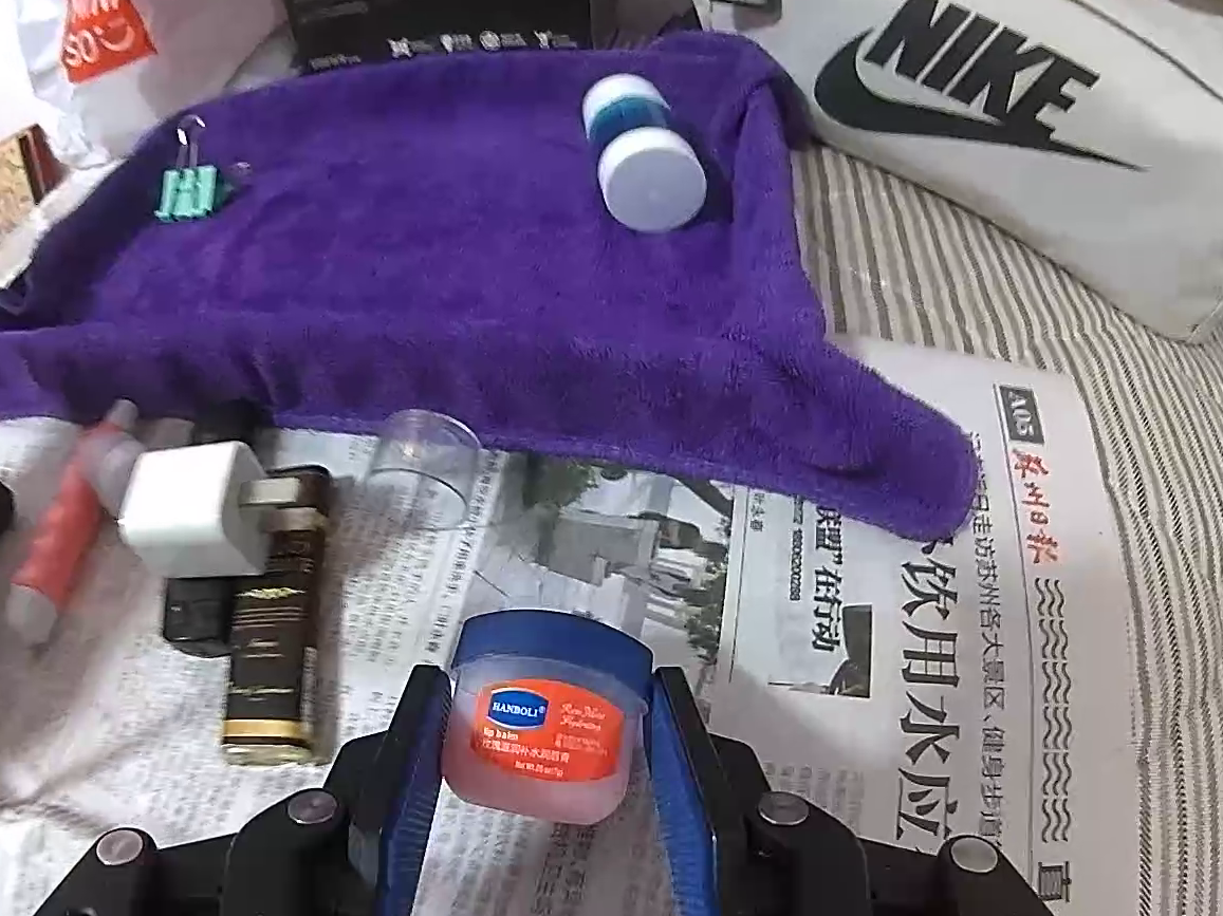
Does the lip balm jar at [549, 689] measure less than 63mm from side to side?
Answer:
Yep
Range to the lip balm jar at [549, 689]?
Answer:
Somewhere near 11cm.
